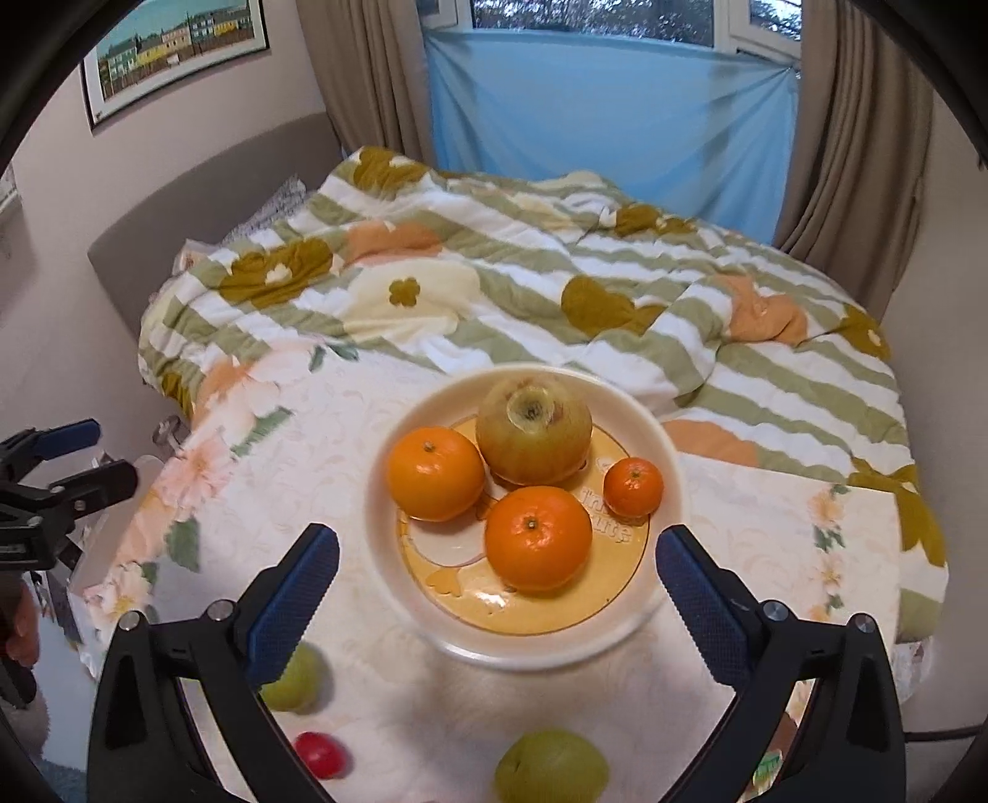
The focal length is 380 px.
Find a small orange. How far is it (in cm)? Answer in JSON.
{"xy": [433, 467], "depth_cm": 21.0}
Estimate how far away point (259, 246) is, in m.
0.819
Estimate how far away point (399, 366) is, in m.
0.350
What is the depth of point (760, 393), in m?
0.520
